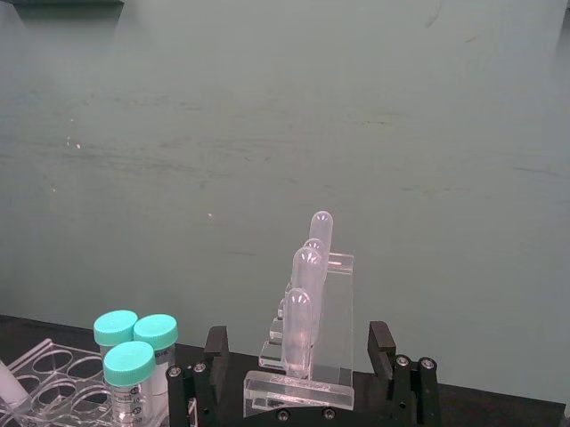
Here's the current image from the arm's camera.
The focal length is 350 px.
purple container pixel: No purple container in this image.
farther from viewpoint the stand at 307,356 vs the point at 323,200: point at 323,200
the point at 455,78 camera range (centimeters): 62.2
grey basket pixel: Grey basket not visible.
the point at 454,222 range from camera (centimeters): 69.6
